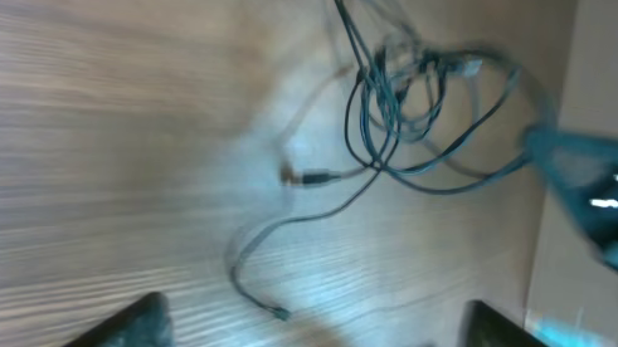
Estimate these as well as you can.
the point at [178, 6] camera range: 31 cm
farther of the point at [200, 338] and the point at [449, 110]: the point at [449, 110]
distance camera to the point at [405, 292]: 57 cm
